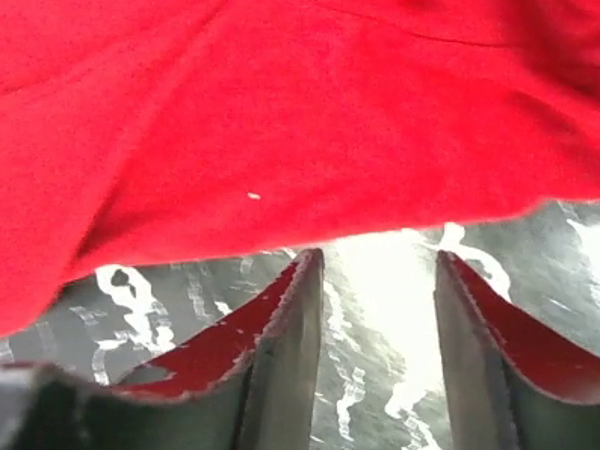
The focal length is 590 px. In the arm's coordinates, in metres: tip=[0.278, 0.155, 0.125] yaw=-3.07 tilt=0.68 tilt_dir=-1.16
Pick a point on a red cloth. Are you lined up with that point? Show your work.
Red cloth: pixel (188, 40)
Where the gripper would land if it went straight down: (444, 178)
Gap right in the image ≈ -0.117 m
Gap up in the image ≈ 0.058 m
Image right, in the arm's axes = (cos(yaw), sin(yaw)) = (cos(-3.07), sin(-3.07)) = (-0.997, -0.072)
Image up, in the arm's axes = (-sin(yaw), cos(yaw)) = (0.072, -0.997)
Move = gap right × image right + gap up × image up = -0.117 × (-0.997, -0.072) + 0.058 × (0.072, -0.997) = (0.121, -0.049) m
Target = tip + move = (0.278, 0.155) + (0.121, -0.049) = (0.399, 0.106) m
Length of the move = √(0.121² + (-0.049)²) = 0.131 m
Lined up (within 0.02 m)? 0.131 ≥ 0.02, so no
